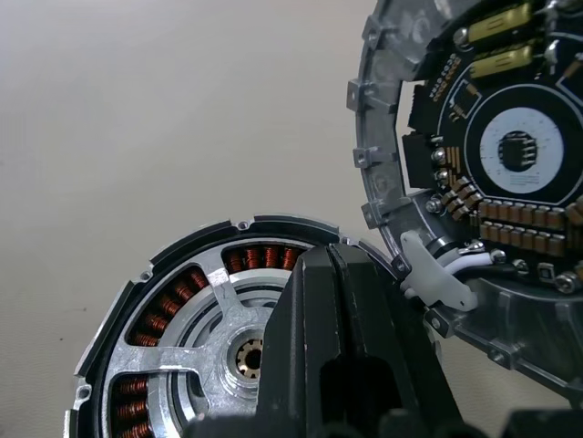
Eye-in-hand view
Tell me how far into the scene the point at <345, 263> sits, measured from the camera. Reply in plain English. The depth is 76 millimeters.
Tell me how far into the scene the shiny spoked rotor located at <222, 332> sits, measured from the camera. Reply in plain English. The depth is 95 millimeters.
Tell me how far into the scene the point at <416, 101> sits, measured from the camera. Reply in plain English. The depth is 85 millimeters.
